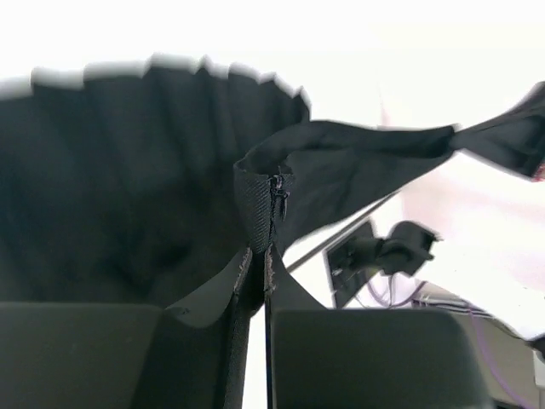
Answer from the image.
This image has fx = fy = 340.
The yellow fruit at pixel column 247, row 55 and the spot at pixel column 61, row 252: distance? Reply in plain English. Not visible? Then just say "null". null
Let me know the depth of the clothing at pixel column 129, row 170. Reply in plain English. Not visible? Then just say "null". I'd estimate 0.300m.
